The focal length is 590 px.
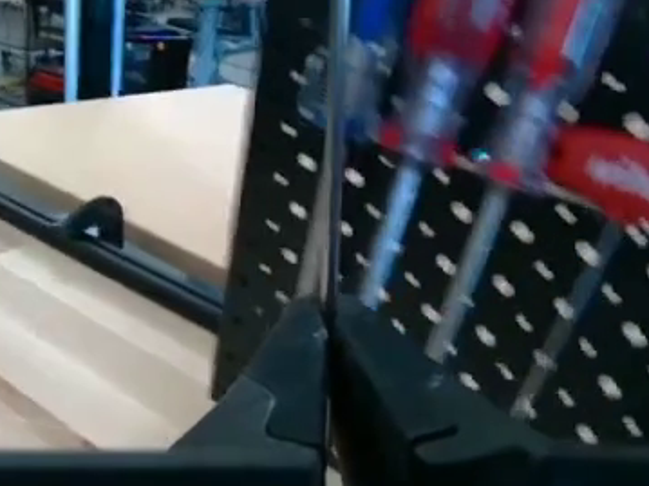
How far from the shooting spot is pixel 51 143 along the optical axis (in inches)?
30.78

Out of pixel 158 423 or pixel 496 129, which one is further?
pixel 158 423

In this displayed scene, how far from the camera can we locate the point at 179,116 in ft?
3.387

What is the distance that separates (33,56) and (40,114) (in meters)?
2.428

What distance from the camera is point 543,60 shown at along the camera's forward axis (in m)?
0.204

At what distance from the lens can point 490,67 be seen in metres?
0.213

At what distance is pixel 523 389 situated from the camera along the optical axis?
0.873ft

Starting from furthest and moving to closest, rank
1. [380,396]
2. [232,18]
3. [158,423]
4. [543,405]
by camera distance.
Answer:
[232,18], [158,423], [543,405], [380,396]

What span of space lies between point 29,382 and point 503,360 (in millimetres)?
293

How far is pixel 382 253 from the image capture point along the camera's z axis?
27.6 centimetres

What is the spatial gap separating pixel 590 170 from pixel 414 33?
80 mm

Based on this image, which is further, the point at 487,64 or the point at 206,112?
the point at 206,112

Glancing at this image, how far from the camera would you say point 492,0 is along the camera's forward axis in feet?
0.671

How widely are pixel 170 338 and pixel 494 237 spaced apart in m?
0.278

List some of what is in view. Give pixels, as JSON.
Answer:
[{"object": "thin metal shaft", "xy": [337, 102]}]

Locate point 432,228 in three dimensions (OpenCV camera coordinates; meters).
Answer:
(0.046, -0.007, 0.261)

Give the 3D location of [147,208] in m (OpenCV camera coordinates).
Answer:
(-0.200, -0.039, 0.642)

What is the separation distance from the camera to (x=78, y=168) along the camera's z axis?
0.710 metres
